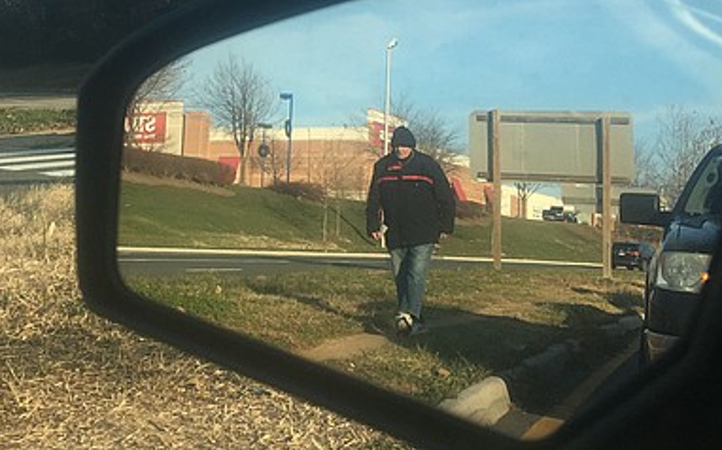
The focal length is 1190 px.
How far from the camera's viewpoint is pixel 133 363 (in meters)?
5.81

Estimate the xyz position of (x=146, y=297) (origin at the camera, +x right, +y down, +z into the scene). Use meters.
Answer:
(-0.49, 0.17, 2.69)

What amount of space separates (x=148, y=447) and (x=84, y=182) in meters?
2.36

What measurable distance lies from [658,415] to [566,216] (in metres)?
0.33

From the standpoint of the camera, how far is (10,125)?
31517 millimetres

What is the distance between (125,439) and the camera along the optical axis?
4.81m

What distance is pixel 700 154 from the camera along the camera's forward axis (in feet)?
5.37

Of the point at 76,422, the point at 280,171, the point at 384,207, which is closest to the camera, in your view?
the point at 384,207

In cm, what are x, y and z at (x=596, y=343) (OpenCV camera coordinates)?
(38, 19, 189)

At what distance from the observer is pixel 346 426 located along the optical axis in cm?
484

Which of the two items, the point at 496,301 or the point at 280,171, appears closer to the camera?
the point at 496,301

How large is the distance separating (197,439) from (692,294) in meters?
3.38

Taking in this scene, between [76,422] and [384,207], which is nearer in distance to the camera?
[384,207]

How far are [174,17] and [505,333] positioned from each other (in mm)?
919

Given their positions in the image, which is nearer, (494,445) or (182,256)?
(494,445)

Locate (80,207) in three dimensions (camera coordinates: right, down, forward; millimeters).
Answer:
(-615, -39, 2606)

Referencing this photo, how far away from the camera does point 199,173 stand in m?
2.78

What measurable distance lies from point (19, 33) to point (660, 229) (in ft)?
211

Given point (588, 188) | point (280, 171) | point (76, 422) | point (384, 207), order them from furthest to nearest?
1. point (76, 422)
2. point (280, 171)
3. point (384, 207)
4. point (588, 188)

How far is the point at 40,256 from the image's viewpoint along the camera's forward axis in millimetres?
8665

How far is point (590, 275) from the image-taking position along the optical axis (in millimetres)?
1825

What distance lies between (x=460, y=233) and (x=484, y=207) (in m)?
0.07

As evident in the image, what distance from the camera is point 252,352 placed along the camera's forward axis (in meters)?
2.40
